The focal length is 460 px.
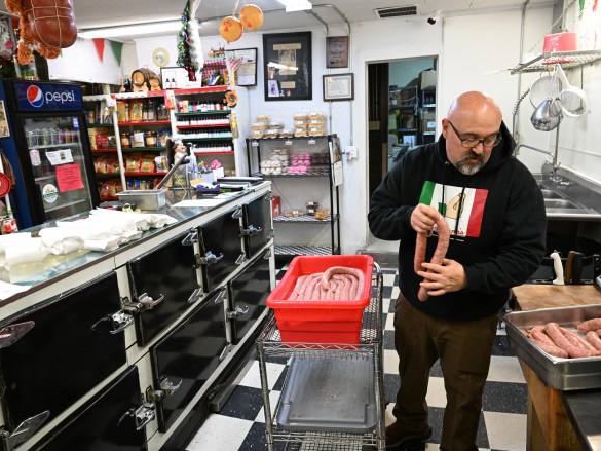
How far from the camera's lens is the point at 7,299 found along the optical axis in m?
1.42

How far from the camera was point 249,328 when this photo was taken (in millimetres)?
3326

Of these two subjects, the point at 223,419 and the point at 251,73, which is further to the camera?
the point at 251,73

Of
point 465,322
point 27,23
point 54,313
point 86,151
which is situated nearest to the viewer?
point 54,313

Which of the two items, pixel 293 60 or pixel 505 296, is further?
pixel 293 60

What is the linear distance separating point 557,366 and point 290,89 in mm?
4743

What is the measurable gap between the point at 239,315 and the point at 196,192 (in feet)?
3.13

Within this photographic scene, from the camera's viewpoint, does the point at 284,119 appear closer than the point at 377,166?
Yes

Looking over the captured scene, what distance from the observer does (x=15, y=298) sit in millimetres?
1450

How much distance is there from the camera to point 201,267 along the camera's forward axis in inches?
103

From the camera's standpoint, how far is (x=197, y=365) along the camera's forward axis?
2568mm

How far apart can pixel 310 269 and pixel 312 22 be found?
12.6ft

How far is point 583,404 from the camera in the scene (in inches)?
51.7

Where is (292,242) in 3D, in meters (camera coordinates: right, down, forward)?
(-0.11, 0.23, 6.04)

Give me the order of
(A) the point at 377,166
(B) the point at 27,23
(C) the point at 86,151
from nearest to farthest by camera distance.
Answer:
(B) the point at 27,23 < (C) the point at 86,151 < (A) the point at 377,166

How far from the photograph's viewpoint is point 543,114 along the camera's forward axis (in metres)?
3.53

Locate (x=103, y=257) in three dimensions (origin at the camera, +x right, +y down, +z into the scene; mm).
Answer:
(-802, 130, 1844)

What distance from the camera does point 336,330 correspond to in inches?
67.9

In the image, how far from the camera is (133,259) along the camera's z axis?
2026 millimetres

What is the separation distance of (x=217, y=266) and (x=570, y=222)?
2.53 m

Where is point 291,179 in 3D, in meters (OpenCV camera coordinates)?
(-0.12, -0.59, 5.80)

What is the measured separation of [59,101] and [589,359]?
16.2 feet

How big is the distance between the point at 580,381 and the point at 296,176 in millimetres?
4325
